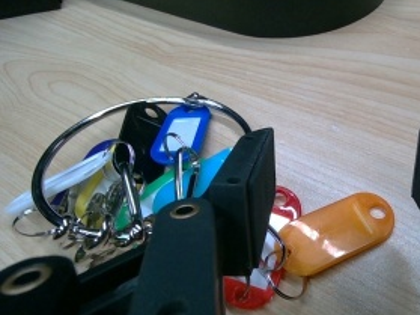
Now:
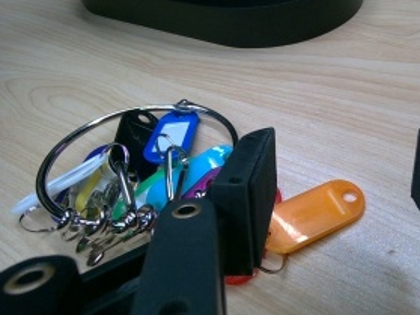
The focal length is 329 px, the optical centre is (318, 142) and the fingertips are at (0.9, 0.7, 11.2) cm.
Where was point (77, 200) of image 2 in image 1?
[77, 203]
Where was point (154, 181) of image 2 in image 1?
[161, 184]
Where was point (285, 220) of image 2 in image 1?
[306, 237]
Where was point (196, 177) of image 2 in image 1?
[207, 181]
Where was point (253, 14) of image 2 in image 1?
[272, 1]
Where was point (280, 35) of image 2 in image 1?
[299, 25]
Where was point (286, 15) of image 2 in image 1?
[307, 4]
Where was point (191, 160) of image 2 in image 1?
[203, 162]
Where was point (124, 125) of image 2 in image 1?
[129, 120]
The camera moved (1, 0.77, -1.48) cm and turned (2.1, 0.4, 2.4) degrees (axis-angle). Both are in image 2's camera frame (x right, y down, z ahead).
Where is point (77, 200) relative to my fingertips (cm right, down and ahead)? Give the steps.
Match in image 1: (77, 203)
Lens distortion: small
Corrected for the turn = (77, 203) rotated by (-2.1, -0.4, -2.4) degrees = (75, 226)
Shift in y = 226 - 200 = 26 px
Pixels from centre = 226 - 142 = 84 px
Depth = (focal length * move down - pixels from centre * move ahead) / shift = (329 * 0.77 - 84 * (-1.48)) / 26 = (253.33 - (-124.32)) / 26 = 377.65 / 26 = 14.5 cm
Right of the camera: about -10.8 cm
Down from the camera: about 2.6 cm
From the fingertips = (right, down, depth) - fingertips = (-10.8, 2.6, 14.5) - (0.9, 0.7, 11.2) = (-11.7, 1.9, 3.3) cm
Between the fingers? no
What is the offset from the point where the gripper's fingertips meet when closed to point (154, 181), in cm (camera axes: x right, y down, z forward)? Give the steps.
Match in image 1: (161, 184)
Lens distortion: small
Corrected for the turn = (161, 184) rotated by (-2.1, -0.4, -2.4) degrees = (159, 203)
Shift in y = 203 - 181 = 22 px
Pixels from centre = 203 - 142 = 61 px
Depth = (focal length * move down - pixels from centre * move ahead) / shift = (329 * 0.77 - 61 * (-1.48)) / 22 = (253.33 - (-90.28)) / 22 = 343.61 / 22 = 15.6 cm
Right of the camera = (x - centre x) * depth / focal length = (154 - 318) * 15.6 / 329 = -7.8 cm
Down from the camera = (y - centre y) * depth / focal length = (181 - 142) * 15.6 / 329 = 1.8 cm
From the fingertips = (right, down, depth) - fingertips = (-7.8, 1.8, 15.6) - (0.9, 0.7, 11.2) = (-8.7, 1.1, 4.4) cm
Between the fingers? no
